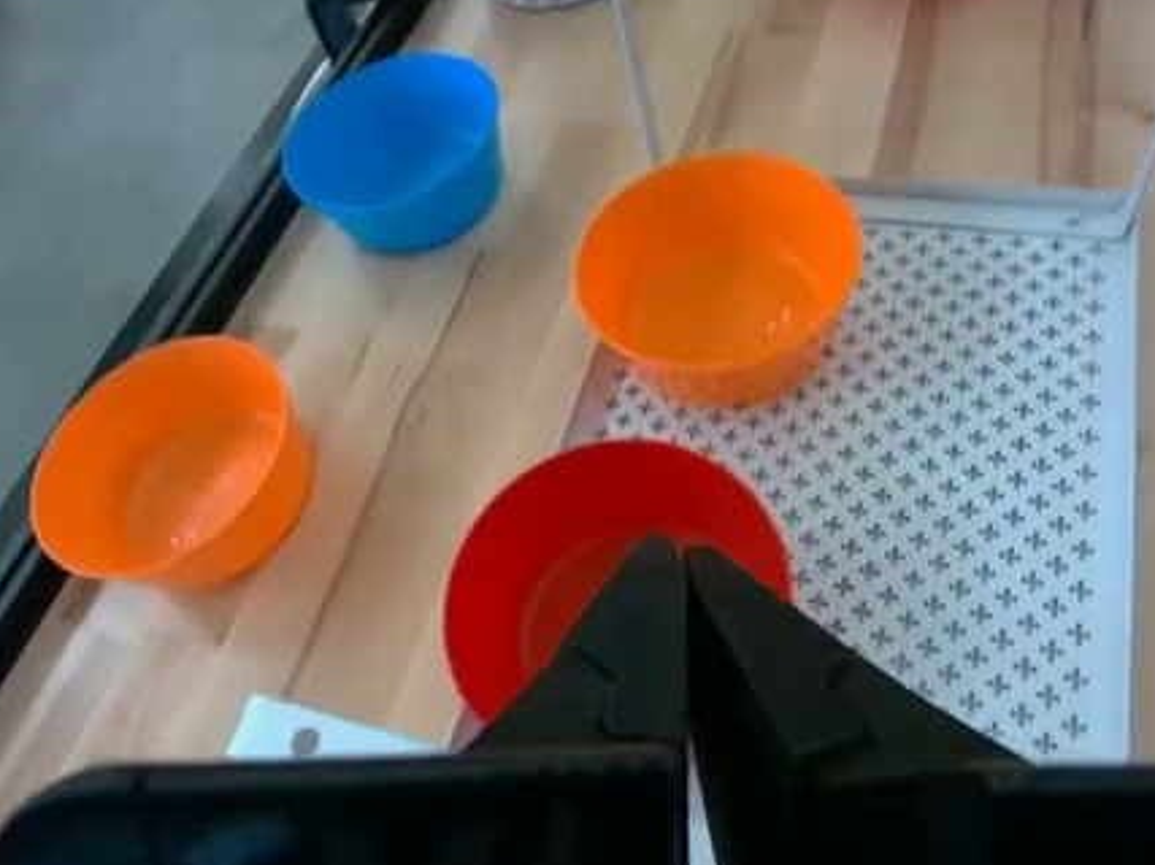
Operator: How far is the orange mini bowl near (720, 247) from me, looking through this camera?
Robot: Maybe 41.3 cm.
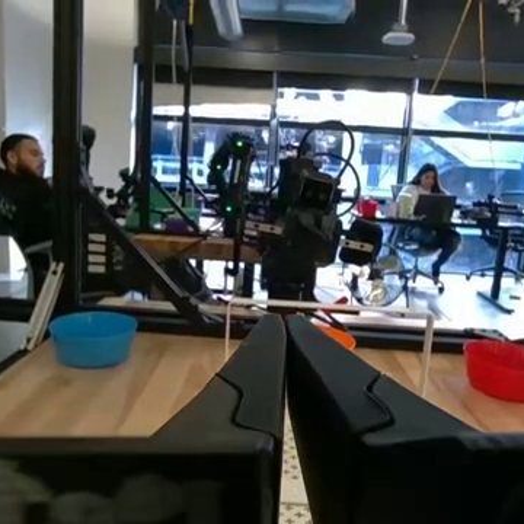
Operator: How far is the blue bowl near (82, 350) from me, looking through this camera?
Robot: Maybe 61.4 cm.
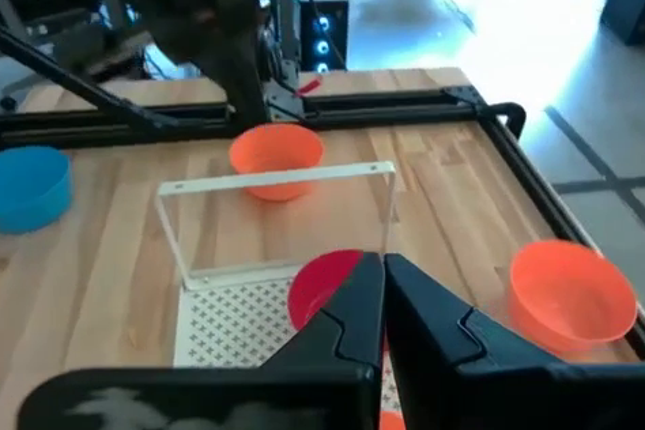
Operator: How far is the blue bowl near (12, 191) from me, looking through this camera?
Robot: Maybe 54.0 cm.
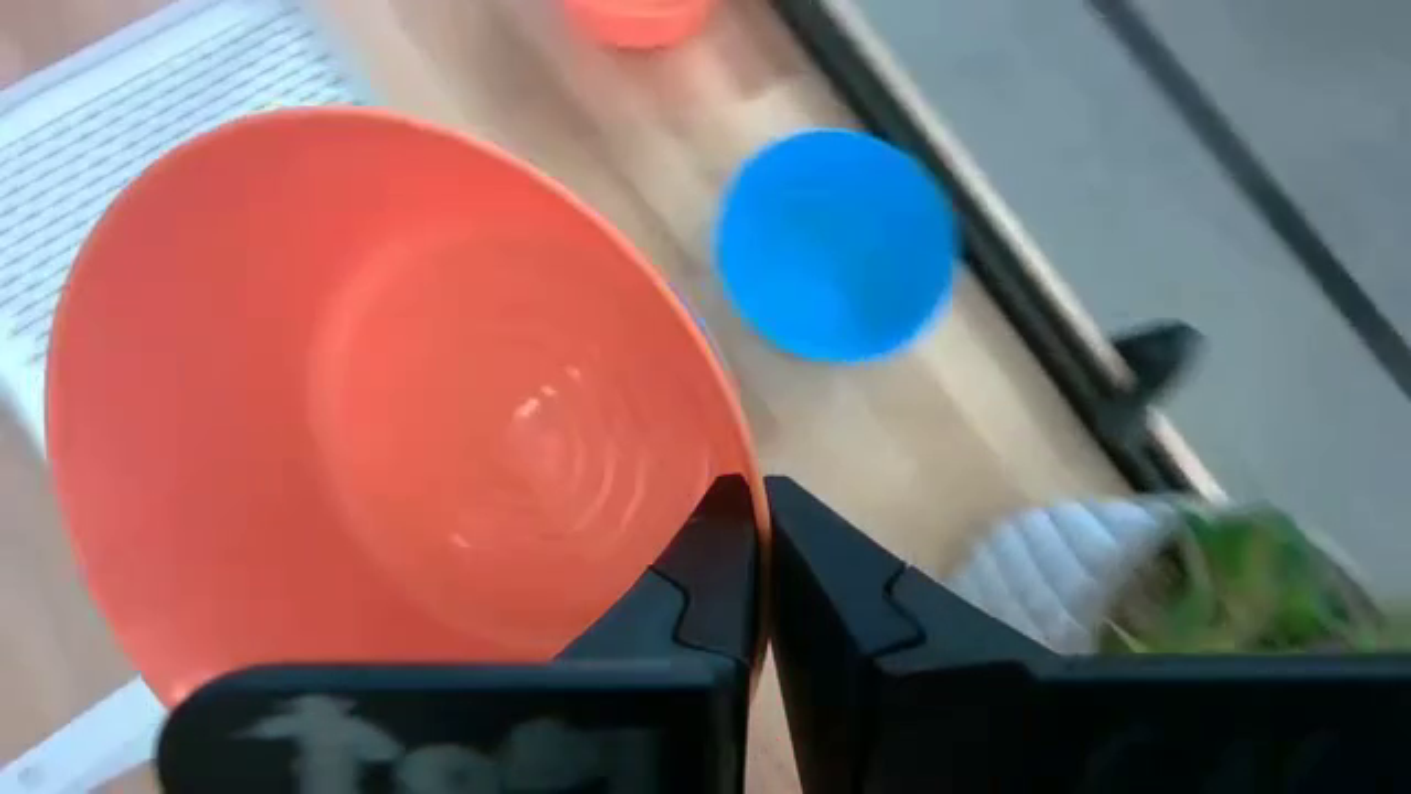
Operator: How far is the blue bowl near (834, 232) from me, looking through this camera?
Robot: Maybe 39.2 cm.
